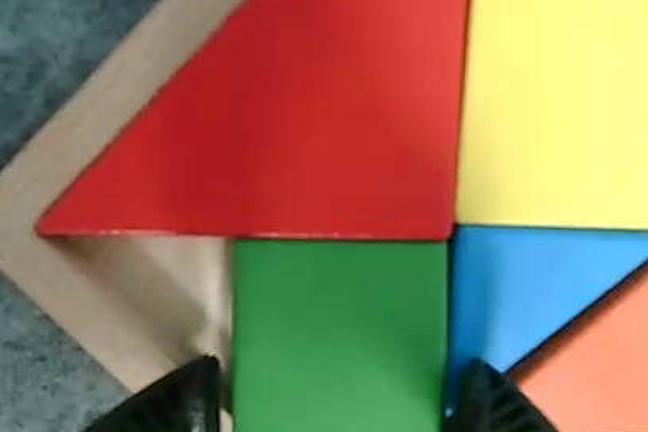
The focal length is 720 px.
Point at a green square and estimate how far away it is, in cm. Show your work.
Pixel: (338, 343)
Endpoints: (231, 344), (448, 346)
Size in the image = √((448 − 231)² + (346 − 344)²) = 217 px
Real size ≈ 3.6 cm
Depth = focal length × real size ÷ size in the image = 720 × 3.6 ÷ 217 = 11.9 cm
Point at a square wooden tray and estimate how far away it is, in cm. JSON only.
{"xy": [50, 263], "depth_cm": 12.3}
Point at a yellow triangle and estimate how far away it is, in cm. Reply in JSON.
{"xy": [589, 72], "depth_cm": 11.1}
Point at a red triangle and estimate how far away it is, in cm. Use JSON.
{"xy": [303, 102], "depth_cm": 11.3}
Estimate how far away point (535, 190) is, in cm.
11.5
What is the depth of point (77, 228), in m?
0.12
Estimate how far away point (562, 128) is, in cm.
11.3
